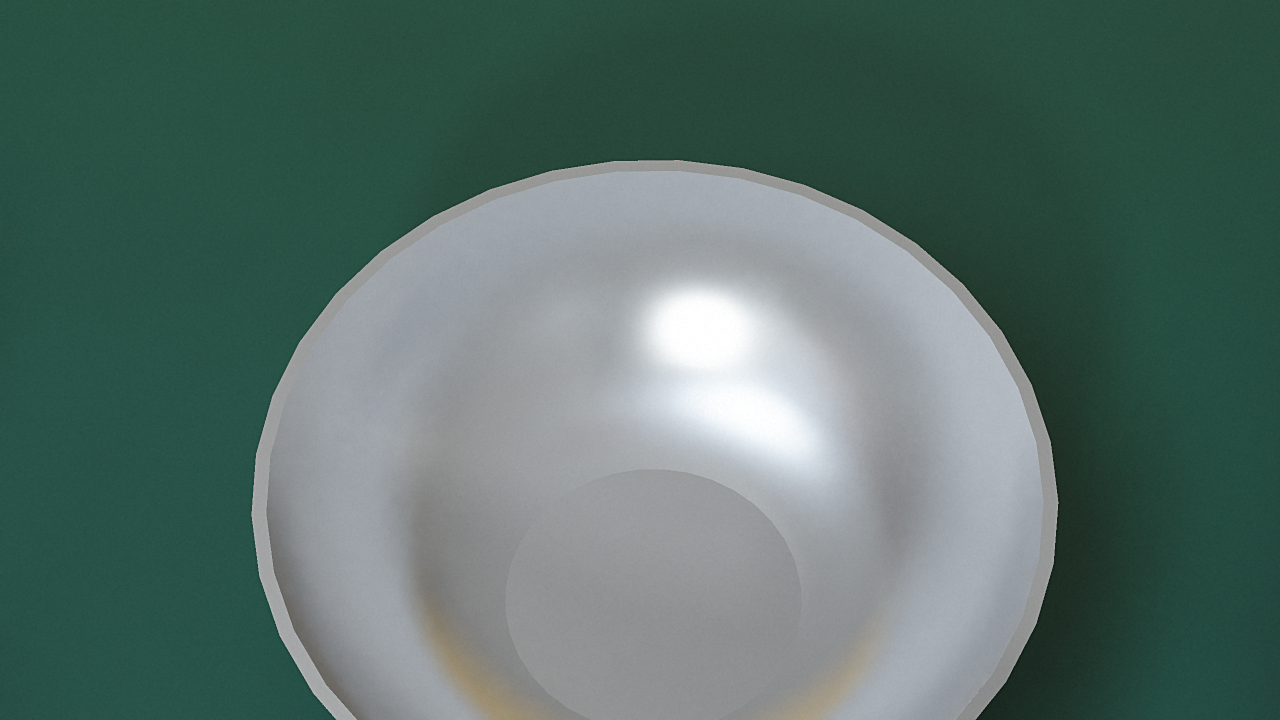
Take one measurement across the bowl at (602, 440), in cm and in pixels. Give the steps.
Physical size ≈ 16.3 cm
Edge pixels: (260, 440), (1049, 440)
Apparent size = 1049 - 260 = 789 px
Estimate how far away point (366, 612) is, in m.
0.540
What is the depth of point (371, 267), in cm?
54.7
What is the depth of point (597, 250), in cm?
57.4
